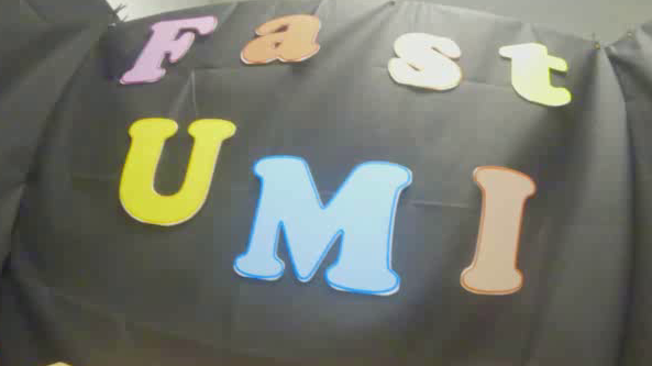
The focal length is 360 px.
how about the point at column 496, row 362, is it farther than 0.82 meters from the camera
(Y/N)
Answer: N
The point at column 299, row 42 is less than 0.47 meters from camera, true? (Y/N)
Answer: N
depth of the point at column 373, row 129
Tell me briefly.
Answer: Depth: 0.851 meters.
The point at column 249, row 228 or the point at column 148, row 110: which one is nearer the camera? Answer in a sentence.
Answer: The point at column 249, row 228 is nearer the lens.
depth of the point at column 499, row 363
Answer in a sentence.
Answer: The camera is 0.599 meters from the point at column 499, row 363.
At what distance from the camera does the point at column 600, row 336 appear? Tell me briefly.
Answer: Maybe 0.539 meters.
